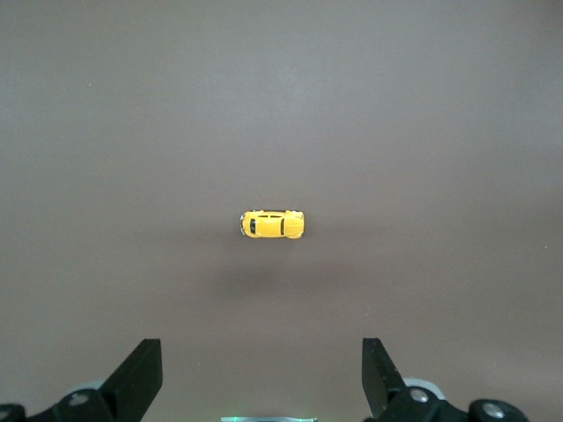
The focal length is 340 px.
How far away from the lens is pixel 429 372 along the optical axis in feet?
2.165

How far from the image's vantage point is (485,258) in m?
0.615

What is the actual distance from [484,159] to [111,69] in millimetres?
641

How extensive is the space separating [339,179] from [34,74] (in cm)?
53.0

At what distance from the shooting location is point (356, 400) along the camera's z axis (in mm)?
671

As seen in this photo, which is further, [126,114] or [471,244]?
[471,244]

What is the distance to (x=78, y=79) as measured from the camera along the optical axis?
1.811 feet

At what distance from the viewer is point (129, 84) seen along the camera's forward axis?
0.554 meters

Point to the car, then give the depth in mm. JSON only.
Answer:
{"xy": [273, 224], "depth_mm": 569}

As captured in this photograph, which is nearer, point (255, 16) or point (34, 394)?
point (255, 16)

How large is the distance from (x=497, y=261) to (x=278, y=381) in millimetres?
470

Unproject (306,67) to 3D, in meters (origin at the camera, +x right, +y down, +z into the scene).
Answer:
(0.036, -0.239, 0.550)

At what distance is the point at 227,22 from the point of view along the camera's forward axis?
21.12 inches

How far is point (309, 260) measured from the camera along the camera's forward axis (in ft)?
2.019

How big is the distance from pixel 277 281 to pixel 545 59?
579mm

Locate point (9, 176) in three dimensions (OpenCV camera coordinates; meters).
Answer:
(-0.473, -0.066, 0.582)

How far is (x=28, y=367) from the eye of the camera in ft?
2.146

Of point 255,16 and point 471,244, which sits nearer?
point 255,16
